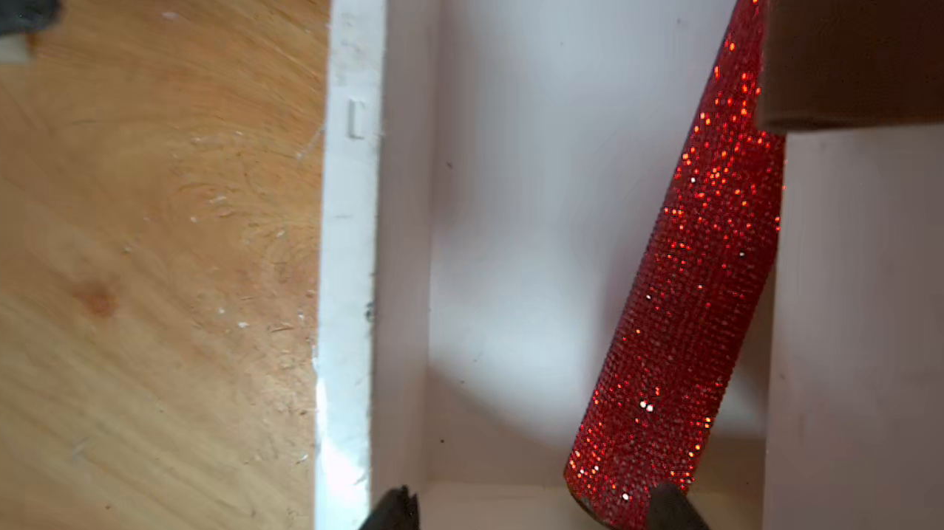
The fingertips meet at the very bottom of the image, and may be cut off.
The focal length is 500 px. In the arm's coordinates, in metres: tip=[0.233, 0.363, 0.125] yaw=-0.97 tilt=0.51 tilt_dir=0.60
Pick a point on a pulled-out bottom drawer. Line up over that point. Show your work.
Pulled-out bottom drawer: at (358, 181)
Going straight down, the gripper lands at: (534, 381)
Gap right in the image ≈ -0.045 m
Gap up in the image ≈ 0.064 m
Image right, in the arm's axes = (cos(yaw), sin(yaw)) = (cos(-0.97), sin(-0.97)) = (0.565, -0.825)
Image up, in the arm's axes = (-sin(yaw), cos(yaw)) = (0.825, 0.565)
Move = gap right · image right + gap up · image up = -0.045 · (0.565, -0.825) + 0.064 · (0.825, 0.565) = (0.027, 0.073) m
New position = tip + move = (0.233, 0.363) + (0.027, 0.073) = (0.260, 0.436) m
Length of the move = √(0.027² + 0.073²) = 0.078 m
Lined up to begin with (within 0.02 m)? 0.078 ≥ 0.02, so no
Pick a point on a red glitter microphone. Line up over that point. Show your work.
Red glitter microphone: at (695, 258)
Going straight down, the gripper lands at: (534, 381)
Gap right in the image ≈ 0.049 m
Gap up in the image ≈ 0.047 m
Image right, in the arm's axes = (cos(yaw), sin(yaw)) = (cos(-0.97), sin(-0.97)) = (0.565, -0.825)
Image up, in the arm's axes = (-sin(yaw), cos(yaw)) = (0.825, 0.565)
Move = gap right · image right + gap up · image up = 0.049 · (0.565, -0.825) + 0.047 · (0.825, 0.565) = (0.066, -0.014) m
New position = tip + move = (0.233, 0.363) + (0.066, -0.014) = (0.299, 0.349) m
Length of the move = √(0.066² + (-0.014)²) = 0.067 m
Lined up to begin with (within 0.02 m)? 0.067 ≥ 0.02, so no
